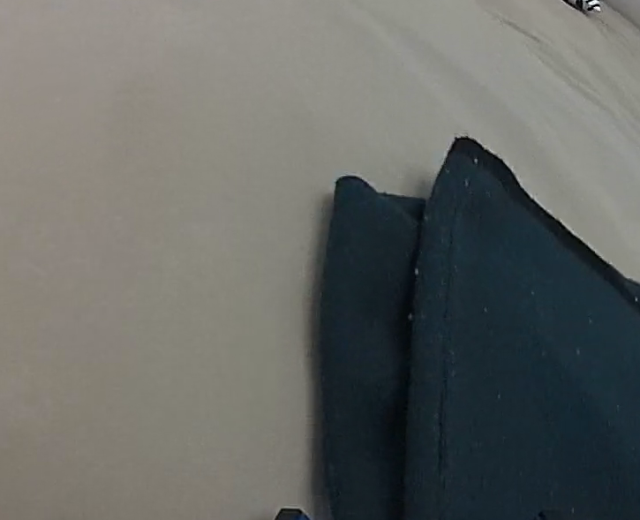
Input: The spot at (478, 221) or the beige bed sheet at (21, 298), farther from camera?
Output: The spot at (478, 221)
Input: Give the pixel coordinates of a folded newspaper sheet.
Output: Folded newspaper sheet not found
